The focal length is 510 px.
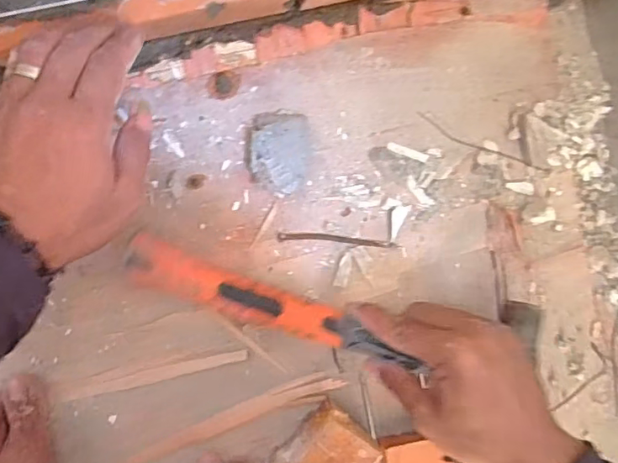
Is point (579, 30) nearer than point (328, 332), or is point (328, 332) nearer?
point (328, 332)

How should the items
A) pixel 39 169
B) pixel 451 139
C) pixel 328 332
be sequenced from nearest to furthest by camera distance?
pixel 39 169
pixel 328 332
pixel 451 139

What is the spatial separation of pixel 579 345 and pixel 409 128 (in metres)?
0.240

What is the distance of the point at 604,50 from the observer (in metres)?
0.440

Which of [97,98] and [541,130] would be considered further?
[541,130]

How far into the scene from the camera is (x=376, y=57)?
40.5 cm

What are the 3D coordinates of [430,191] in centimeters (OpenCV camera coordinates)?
(9.6, -3.3, 43.0)

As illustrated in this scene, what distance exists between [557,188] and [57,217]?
1.283 feet

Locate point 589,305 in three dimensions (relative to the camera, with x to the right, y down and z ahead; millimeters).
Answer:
(238, 63, 478)

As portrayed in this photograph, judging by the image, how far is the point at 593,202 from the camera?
0.472m

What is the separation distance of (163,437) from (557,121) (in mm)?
411

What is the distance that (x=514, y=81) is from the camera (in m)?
0.435

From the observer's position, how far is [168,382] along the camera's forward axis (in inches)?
16.15

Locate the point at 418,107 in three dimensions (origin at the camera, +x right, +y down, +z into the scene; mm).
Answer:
(85, -100, 419)

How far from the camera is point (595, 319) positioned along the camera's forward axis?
47.9cm

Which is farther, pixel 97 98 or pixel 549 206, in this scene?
pixel 549 206

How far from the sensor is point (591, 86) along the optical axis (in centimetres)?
44.8

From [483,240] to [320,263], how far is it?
13.8 cm

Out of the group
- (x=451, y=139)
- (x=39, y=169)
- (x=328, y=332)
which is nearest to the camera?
(x=39, y=169)

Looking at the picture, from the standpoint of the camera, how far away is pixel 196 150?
0.389 m

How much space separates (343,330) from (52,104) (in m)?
0.241

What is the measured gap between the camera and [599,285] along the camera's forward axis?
481 mm

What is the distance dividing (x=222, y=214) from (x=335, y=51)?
0.507ft
